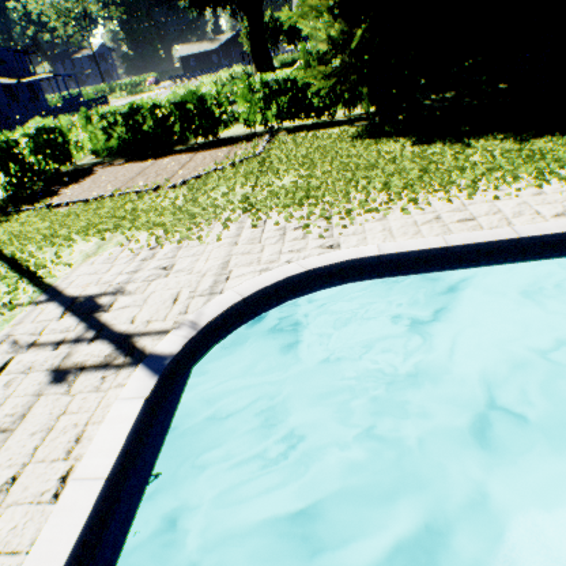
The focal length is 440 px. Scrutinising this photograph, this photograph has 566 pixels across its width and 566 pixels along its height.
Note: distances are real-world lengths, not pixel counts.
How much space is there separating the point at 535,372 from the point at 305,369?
3.35 m

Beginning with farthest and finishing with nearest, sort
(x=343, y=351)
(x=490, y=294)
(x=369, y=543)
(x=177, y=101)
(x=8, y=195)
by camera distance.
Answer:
1. (x=177, y=101)
2. (x=8, y=195)
3. (x=343, y=351)
4. (x=490, y=294)
5. (x=369, y=543)

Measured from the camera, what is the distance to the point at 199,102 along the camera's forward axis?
14842 millimetres

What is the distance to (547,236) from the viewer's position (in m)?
5.36

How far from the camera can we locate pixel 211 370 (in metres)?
5.18

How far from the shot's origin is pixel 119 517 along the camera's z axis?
11.2 ft

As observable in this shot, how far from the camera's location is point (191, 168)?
1257 cm

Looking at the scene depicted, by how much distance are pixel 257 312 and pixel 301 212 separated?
8.76 ft

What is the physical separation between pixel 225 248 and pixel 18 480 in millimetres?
4187

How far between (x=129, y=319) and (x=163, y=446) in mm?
1750

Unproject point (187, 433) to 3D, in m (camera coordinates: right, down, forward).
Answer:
(-1.07, 1.67, 4.82)

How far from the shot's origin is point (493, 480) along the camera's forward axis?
5777mm

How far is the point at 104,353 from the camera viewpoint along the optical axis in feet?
15.8

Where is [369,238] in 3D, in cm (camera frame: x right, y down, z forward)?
(122, -63, 619)

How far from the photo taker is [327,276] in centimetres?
581

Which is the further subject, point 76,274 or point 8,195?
point 8,195

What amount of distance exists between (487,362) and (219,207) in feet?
17.9

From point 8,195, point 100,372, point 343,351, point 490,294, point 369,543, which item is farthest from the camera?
point 8,195

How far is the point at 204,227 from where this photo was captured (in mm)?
7834

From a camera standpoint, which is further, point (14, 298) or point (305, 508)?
point (14, 298)

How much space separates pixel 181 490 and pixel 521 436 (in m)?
4.74

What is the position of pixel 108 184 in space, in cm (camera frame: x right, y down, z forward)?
(-516, -291, 1269)

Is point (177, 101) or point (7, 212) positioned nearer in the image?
point (7, 212)
